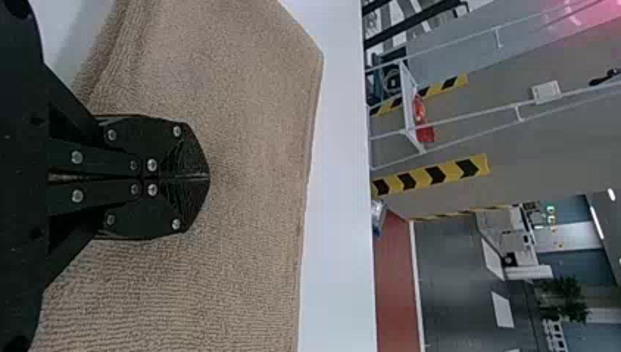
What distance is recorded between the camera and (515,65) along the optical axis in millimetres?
1926

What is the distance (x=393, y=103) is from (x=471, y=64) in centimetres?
57.3

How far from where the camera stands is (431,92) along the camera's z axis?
7.321ft

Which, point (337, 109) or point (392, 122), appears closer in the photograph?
point (337, 109)

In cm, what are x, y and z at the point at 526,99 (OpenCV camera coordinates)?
(124.7, -44.3, 181.2)

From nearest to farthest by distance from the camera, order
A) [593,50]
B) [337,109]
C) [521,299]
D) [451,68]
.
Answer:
[337,109], [593,50], [451,68], [521,299]

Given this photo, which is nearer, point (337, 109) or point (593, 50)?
point (337, 109)

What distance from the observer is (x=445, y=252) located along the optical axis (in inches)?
145.70

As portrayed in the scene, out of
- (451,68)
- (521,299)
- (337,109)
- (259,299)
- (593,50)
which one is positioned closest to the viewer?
(259,299)

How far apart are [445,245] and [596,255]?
10861mm

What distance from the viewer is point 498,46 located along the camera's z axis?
191.5 cm

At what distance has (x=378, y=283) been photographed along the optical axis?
223.5 centimetres

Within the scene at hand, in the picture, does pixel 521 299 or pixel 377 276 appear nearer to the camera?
pixel 377 276

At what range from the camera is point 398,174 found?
2.15 meters

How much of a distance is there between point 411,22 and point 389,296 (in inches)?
73.28

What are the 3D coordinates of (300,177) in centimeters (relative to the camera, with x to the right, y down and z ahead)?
(-0.9, 0.1, 29.5)

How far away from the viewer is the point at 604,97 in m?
1.58

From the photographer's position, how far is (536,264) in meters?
7.48

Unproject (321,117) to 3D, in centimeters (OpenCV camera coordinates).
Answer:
(1.3, -6.7, 36.3)

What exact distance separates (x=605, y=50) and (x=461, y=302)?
3056 mm

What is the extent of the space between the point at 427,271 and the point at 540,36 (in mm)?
2151

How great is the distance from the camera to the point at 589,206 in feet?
33.39

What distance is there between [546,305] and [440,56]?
501.24 inches
